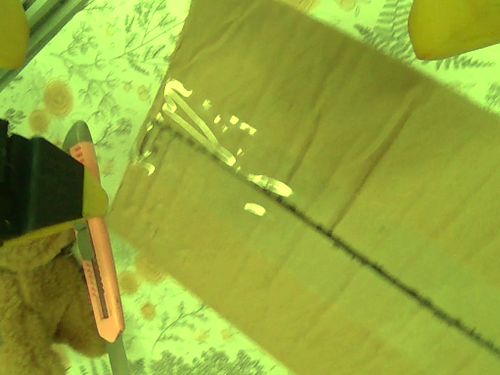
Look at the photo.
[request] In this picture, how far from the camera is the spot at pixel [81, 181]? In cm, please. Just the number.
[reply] 24
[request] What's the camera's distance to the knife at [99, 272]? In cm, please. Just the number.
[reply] 27
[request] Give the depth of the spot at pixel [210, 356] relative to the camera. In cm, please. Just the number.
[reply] 40
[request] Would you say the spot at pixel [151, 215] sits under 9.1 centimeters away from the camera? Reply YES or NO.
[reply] NO
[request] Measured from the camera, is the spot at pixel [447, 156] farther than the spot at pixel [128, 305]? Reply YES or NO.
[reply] NO
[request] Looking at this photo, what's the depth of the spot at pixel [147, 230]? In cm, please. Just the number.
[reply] 19
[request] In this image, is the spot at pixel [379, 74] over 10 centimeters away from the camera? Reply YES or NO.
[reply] YES
